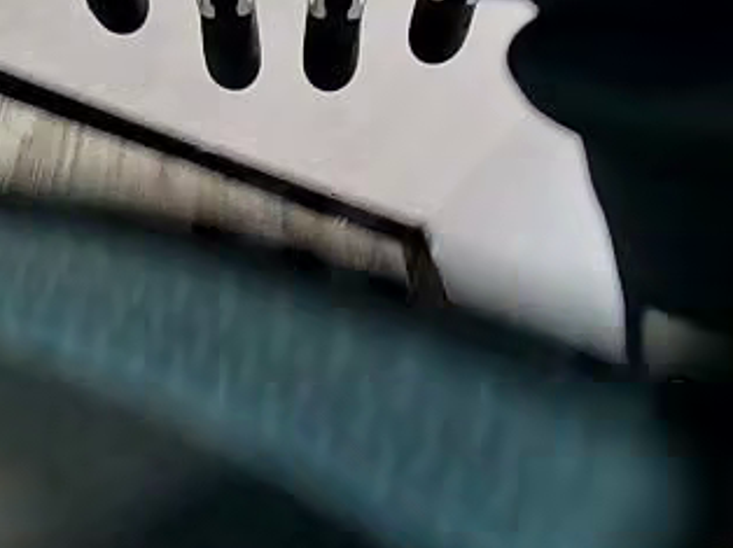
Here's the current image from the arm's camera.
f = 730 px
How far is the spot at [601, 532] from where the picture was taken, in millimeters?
100mm
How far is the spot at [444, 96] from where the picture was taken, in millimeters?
986mm
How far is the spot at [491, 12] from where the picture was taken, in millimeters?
910mm
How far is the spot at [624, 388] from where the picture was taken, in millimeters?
98mm
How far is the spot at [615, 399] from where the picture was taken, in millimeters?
99mm
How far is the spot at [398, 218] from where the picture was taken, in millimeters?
1130mm
